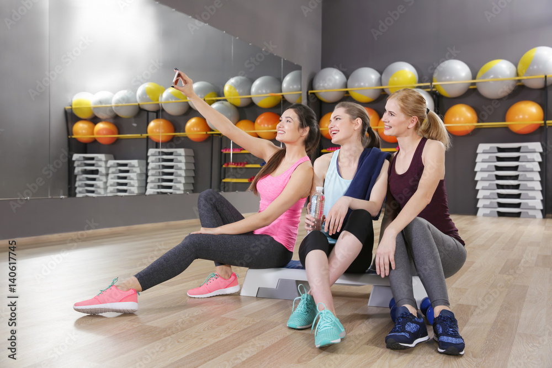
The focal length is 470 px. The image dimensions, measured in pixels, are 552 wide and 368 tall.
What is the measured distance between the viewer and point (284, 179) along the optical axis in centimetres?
180

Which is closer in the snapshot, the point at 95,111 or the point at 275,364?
the point at 275,364

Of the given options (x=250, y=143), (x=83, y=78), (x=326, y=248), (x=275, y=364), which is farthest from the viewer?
(x=83, y=78)

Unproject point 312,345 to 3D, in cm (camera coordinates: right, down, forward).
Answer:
(10, 46, 134)

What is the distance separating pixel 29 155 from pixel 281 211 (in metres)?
2.34

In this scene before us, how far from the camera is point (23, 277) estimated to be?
221 centimetres

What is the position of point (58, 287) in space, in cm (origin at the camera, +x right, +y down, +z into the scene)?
(-93, 44, 201)

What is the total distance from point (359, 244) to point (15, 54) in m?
2.89

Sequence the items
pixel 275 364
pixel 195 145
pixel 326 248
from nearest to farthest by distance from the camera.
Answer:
pixel 275 364 → pixel 326 248 → pixel 195 145

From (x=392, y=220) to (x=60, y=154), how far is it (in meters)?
2.74

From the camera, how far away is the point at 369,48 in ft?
23.2

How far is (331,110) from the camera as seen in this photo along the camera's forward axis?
7.12m

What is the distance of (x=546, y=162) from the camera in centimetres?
599

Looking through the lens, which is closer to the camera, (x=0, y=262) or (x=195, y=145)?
(x=0, y=262)

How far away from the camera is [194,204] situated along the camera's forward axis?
4.95m

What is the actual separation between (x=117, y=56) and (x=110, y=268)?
2.17 meters

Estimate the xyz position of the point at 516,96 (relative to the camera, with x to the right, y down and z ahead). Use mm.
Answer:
(3106, -1127, 6066)

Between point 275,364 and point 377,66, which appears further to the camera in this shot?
point 377,66

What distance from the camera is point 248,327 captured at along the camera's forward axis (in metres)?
1.51

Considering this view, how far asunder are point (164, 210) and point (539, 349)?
3.74 metres

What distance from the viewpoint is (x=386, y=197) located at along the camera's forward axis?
5.57ft

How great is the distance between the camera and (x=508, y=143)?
5988mm

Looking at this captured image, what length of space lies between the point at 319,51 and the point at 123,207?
4.55 m
